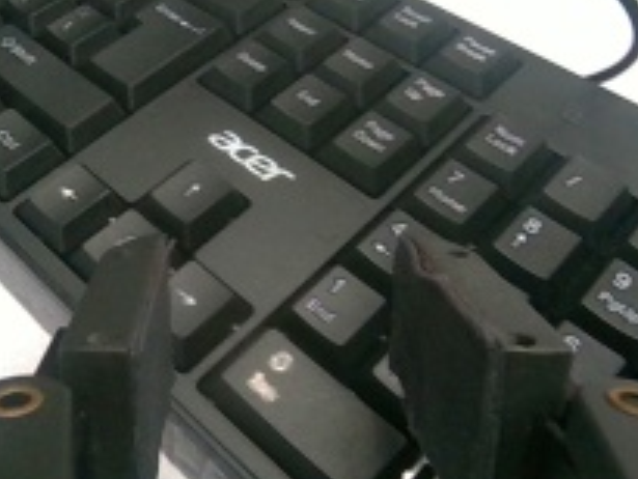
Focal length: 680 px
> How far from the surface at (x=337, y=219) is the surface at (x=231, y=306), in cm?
3.1 centimetres.
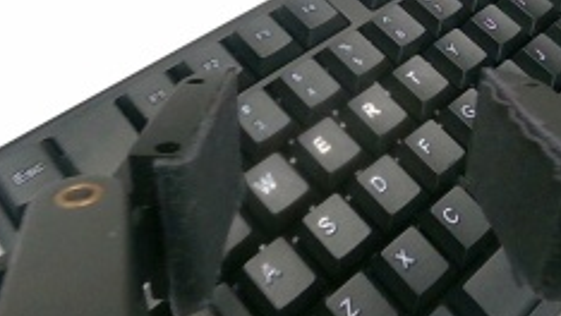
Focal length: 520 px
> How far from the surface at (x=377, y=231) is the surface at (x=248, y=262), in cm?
3.4 centimetres.
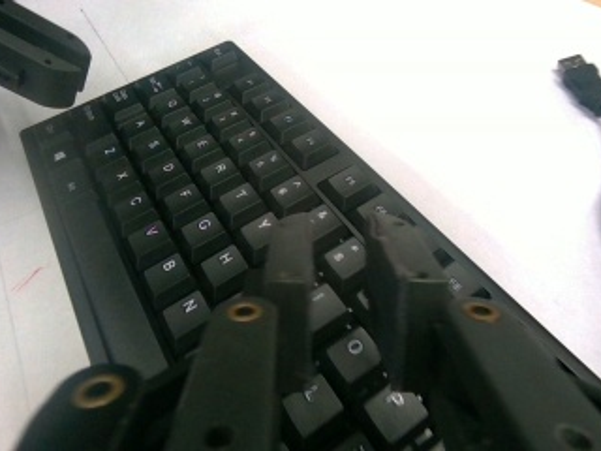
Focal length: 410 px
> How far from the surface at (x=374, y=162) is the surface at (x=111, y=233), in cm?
12.2 centimetres.
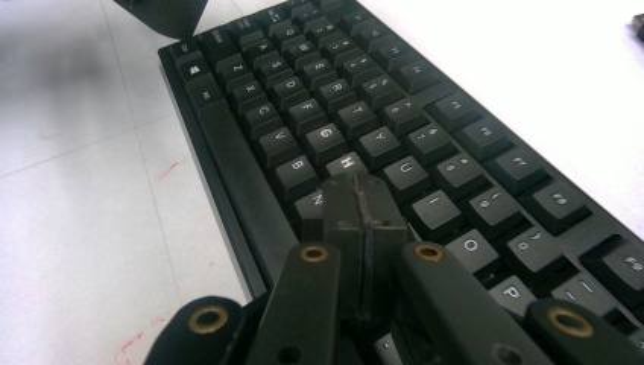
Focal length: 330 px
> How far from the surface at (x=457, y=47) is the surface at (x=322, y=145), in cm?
12.6 centimetres.
